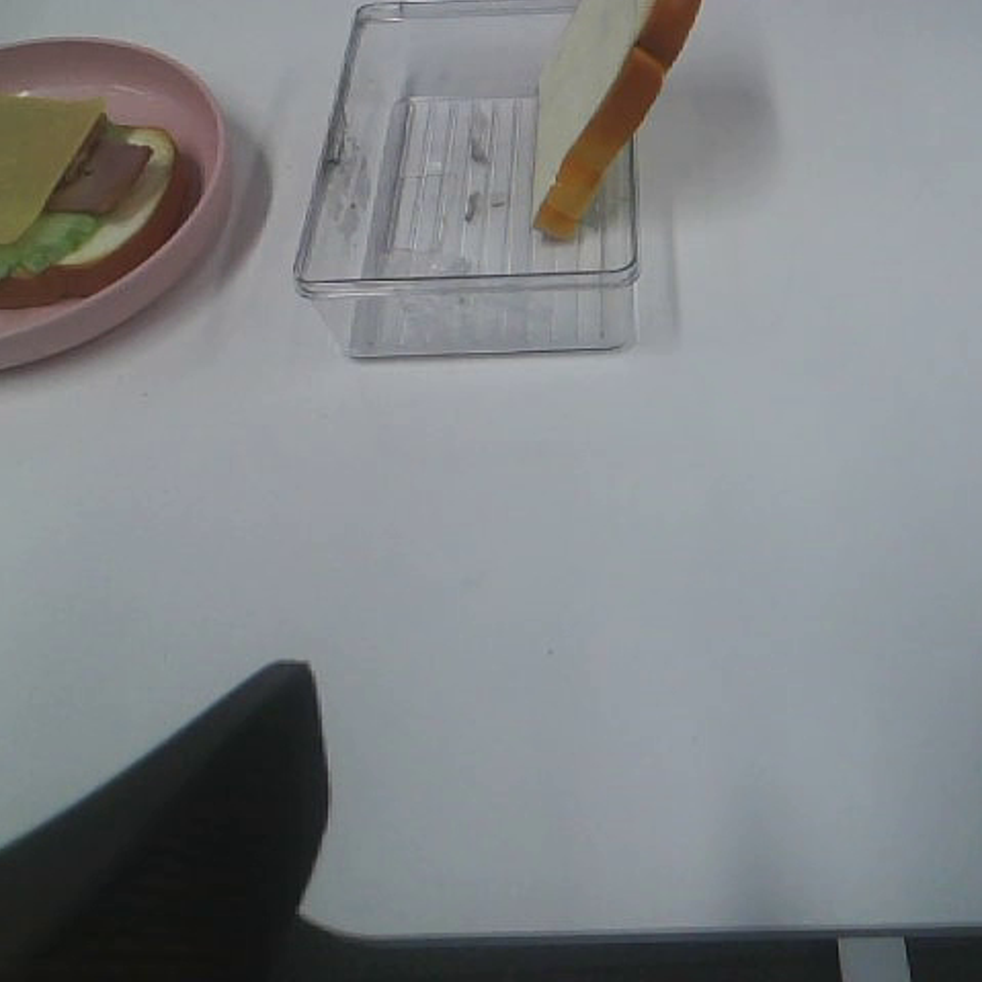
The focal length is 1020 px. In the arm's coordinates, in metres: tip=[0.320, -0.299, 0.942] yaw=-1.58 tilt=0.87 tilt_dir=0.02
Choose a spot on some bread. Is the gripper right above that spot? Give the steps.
Bread: at (140, 224)
Going straight down, the gripper lands at: (645, 904)
Error right in the picture ≈ -0.216 m
Error up in the picture ≈ 0.272 m
Picture right, in the arm's axes = (cos(yaw), sin(yaw)) = (cos(-1.58), sin(-1.58)) = (-0.009, -1.000)
Picture up, in the arm's axes = (-sin(yaw), cos(yaw)) = (1.000, -0.009)
Move = error right × picture right + error up × picture up = -0.216 × (-0.009, -1.000) + 0.272 × (1.000, -0.009) = (0.274, 0.214) m
New position = tip + move = (0.320, -0.299) + (0.274, 0.214) = (0.594, -0.085) m
Length of the move = √(0.274² + 0.214²) = 0.348 m
Lined up (within 0.02 m)? 0.348 ≥ 0.02, so no
